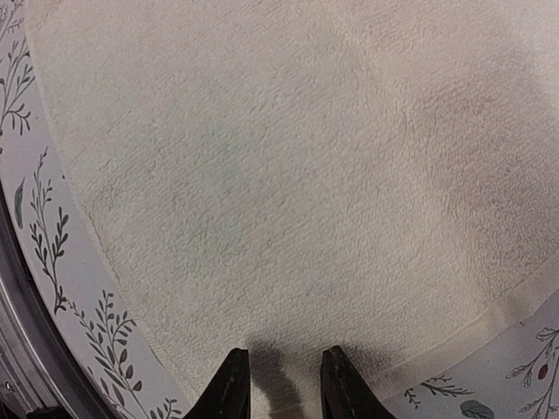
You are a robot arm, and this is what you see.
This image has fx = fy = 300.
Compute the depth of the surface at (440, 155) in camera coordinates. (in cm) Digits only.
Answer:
8.3
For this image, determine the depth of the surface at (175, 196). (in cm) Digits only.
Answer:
9.9
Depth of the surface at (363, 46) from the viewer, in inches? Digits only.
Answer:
3.3
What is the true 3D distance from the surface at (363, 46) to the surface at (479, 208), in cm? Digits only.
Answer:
6.4
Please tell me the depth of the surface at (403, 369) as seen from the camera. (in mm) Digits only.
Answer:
90
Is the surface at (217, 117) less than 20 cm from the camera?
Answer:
yep
